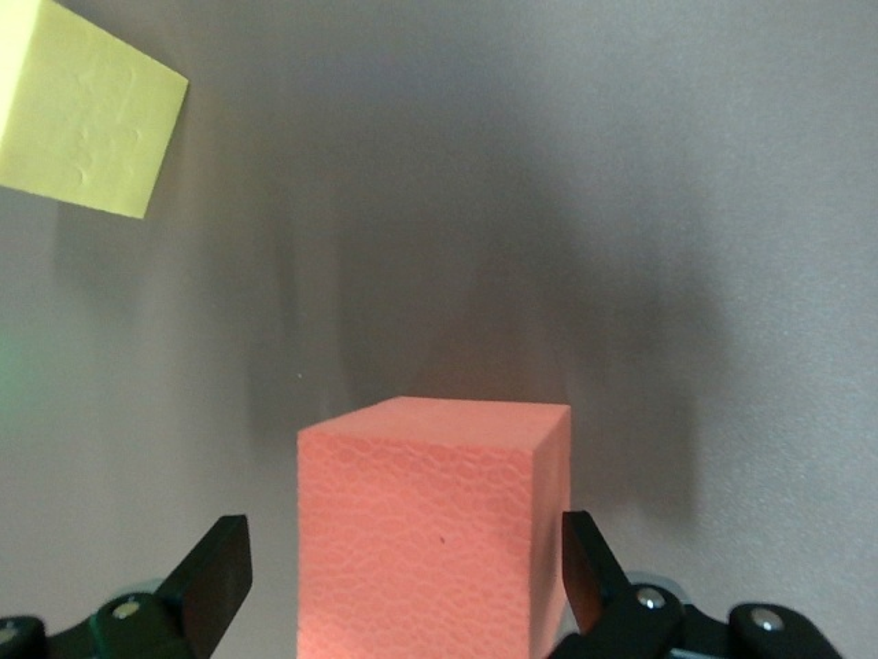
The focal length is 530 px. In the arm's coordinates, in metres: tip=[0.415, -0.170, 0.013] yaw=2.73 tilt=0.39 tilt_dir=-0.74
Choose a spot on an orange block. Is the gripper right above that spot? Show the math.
Orange block: pixel (434, 500)
Where the gripper would land: (407, 525)
Error right in the picture: about 0.024 m
Error up in the picture: about 0.022 m
Picture right, in the arm's axes = (cos(yaw), sin(yaw)) = (cos(2.73), sin(2.73)) = (-0.916, 0.400)
Picture up, in the arm's axes = (-sin(yaw), cos(yaw)) = (-0.400, -0.916)
Move = error right * picture right + error up * picture up = 0.024 * (-0.916, 0.400) + 0.022 * (-0.400, -0.916) = (-0.031, -0.011) m
Target = tip + move = (0.415, -0.170) + (-0.031, -0.011) = (0.384, -0.181) m
Distance to move = sqrt((-0.031)^2 + (-0.011)^2) = 0.033 m
Lined up (within 0.02 m)? 0.033 >= 0.02, so no
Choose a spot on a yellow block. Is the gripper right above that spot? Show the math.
Yellow block: pixel (89, 109)
Where the gripper would land: (407, 525)
Error right in the picture: about -0.123 m
Error up in the picture: about 0.145 m
Picture right, in the arm's axes = (cos(yaw), sin(yaw)) = (cos(2.73), sin(2.73)) = (-0.916, 0.400)
Picture up, in the arm's axes = (-sin(yaw), cos(yaw)) = (-0.400, -0.916)
Move = error right * picture right + error up * picture up = -0.123 * (-0.916, 0.400) + 0.145 * (-0.400, -0.916) = (0.055, -0.182) m
Target = tip + move = (0.415, -0.170) + (0.055, -0.182) = (0.470, -0.352) m
Distance to move = sqrt(0.055^2 + (-0.182)^2) = 0.190 m
Lined up (within 0.02 m)? 0.190 >= 0.02, so no
